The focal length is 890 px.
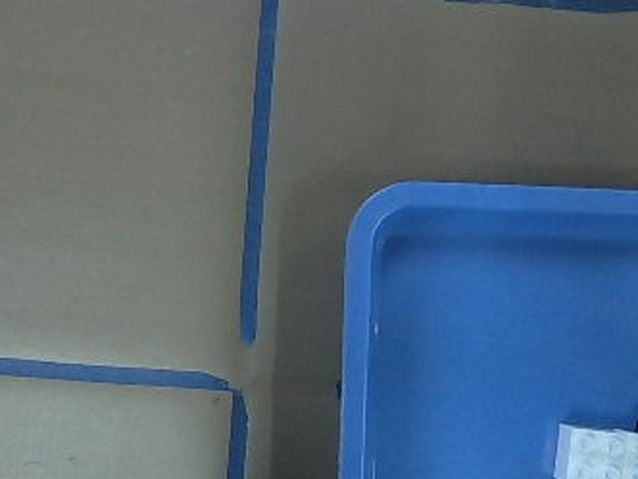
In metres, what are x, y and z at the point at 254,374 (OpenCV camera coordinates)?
(-0.038, 0.079, 0.522)

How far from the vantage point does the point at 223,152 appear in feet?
1.74

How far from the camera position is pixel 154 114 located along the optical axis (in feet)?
1.73

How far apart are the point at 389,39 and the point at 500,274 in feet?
0.51

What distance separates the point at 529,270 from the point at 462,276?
0.133 ft

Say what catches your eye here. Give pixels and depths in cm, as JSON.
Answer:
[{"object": "tray", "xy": [460, 327], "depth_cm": 53.7}]

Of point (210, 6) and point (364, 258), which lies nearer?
point (364, 258)

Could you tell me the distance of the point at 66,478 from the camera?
503 millimetres

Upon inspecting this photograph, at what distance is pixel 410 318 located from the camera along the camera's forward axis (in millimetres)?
533

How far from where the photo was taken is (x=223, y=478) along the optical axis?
1.686 ft

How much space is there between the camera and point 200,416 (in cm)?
51.6

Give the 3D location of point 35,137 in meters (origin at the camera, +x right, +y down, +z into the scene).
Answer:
(-0.167, -0.060, 0.519)

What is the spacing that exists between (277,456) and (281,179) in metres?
0.16

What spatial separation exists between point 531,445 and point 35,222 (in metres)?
0.32

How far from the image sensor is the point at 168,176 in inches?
20.71

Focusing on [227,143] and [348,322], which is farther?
[227,143]

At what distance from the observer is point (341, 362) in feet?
1.73

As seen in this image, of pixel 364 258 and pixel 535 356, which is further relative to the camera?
pixel 535 356
